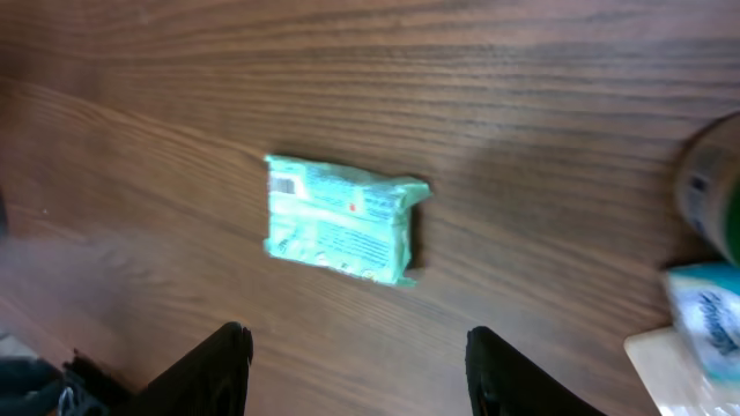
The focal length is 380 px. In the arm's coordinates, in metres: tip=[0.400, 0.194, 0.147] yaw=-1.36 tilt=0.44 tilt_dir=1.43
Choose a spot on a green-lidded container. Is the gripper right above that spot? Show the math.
Green-lidded container: at (708, 184)
Spot straight below the gripper: (469, 200)
Gap right in the picture ≈ 0.101 m
Gap up in the picture ≈ 0.027 m
Picture right, in the arm's axes = (cos(yaw), sin(yaw)) = (cos(-1.36), sin(-1.36)) = (0.209, -0.978)
Picture up, in the arm's axes = (-sin(yaw), cos(yaw)) = (0.978, 0.209)
Move = gap right * picture right + gap up * picture up = 0.101 * (0.209, -0.978) + 0.027 * (0.978, 0.209) = (0.048, -0.093) m
New position = tip + move = (0.400, 0.194) + (0.048, -0.093) = (0.448, 0.101) m
Length of the move = sqrt(0.048^2 + (-0.093)^2) = 0.105 m
Lined up (within 0.02 m)? 0.105 >= 0.02, so no
